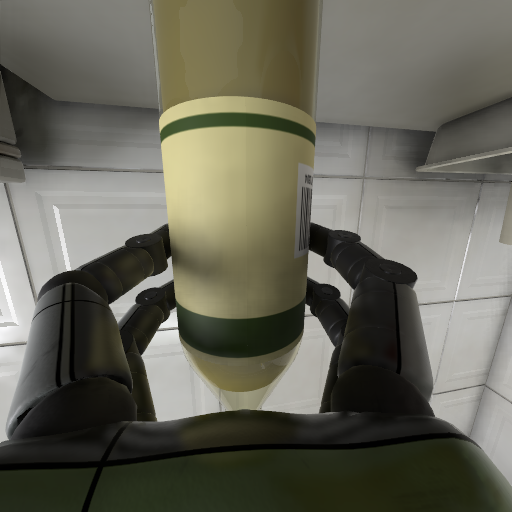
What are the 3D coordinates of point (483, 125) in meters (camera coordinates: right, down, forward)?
(0.274, -0.157, 0.249)

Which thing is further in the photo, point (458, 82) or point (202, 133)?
point (458, 82)

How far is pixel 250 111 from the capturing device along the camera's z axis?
0.07m

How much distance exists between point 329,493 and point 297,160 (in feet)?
0.29

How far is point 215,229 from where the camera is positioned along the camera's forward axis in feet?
0.27

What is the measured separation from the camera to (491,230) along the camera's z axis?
1.345 ft

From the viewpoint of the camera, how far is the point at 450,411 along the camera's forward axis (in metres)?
0.51

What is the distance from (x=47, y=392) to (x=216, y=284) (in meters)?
0.06

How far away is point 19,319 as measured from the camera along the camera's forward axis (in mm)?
289

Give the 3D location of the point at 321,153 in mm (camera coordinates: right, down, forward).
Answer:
(100, -156, 316)

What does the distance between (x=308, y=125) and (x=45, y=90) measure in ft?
0.99

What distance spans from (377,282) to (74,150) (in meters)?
0.36

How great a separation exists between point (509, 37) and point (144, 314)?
309 millimetres

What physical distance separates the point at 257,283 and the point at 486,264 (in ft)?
1.92

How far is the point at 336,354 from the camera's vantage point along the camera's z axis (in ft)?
0.30

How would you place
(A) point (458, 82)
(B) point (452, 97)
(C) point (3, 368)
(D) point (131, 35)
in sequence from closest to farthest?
1. (D) point (131, 35)
2. (A) point (458, 82)
3. (B) point (452, 97)
4. (C) point (3, 368)

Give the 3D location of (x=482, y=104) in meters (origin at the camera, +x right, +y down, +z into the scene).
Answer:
(0.270, -0.181, 0.247)

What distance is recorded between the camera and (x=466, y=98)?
0.23 meters

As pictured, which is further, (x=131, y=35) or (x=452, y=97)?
(x=452, y=97)

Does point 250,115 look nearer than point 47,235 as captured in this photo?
Yes

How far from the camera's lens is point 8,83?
23.3cm

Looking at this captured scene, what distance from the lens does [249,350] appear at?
3.70 inches

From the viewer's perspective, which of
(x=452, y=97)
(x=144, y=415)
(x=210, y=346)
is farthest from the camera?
(x=452, y=97)
